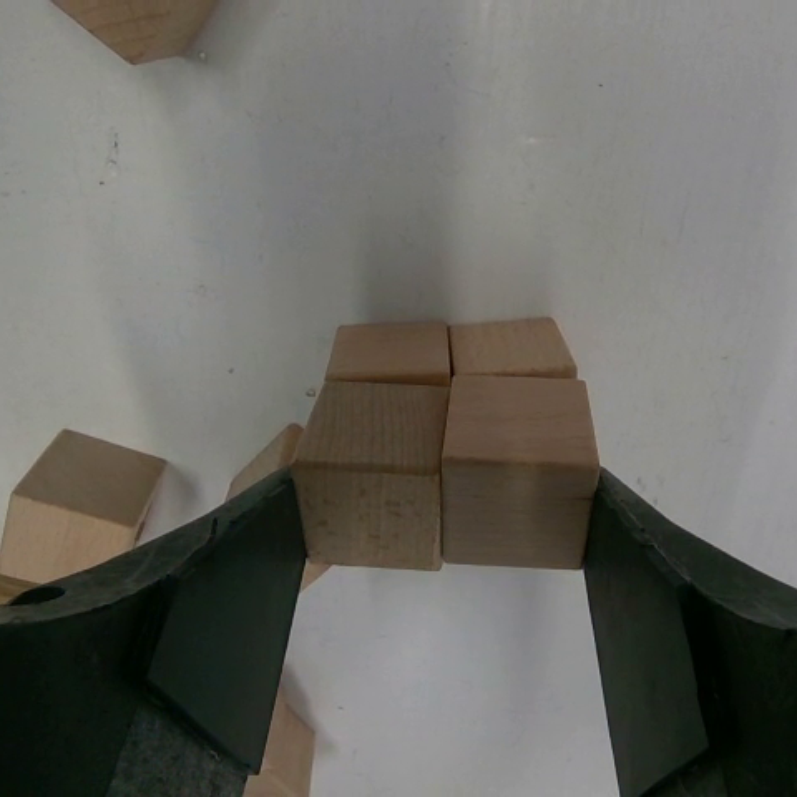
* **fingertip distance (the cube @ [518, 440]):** 25 millimetres.
